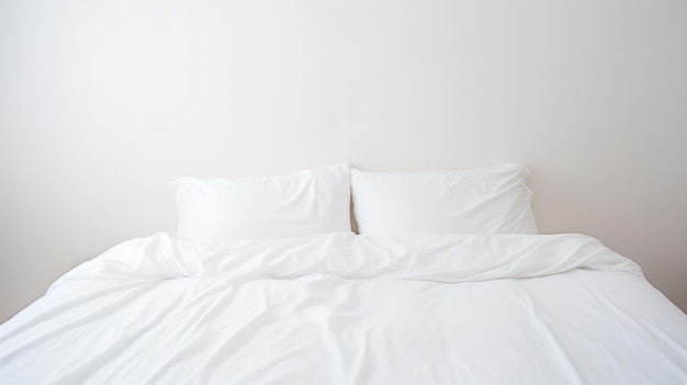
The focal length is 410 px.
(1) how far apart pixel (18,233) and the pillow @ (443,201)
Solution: Roughly 1.83 m.
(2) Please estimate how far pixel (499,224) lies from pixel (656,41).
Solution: Roughly 1.01 m.
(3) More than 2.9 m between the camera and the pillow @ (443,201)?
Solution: No.
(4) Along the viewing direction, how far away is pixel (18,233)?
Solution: Roughly 1.79 m.
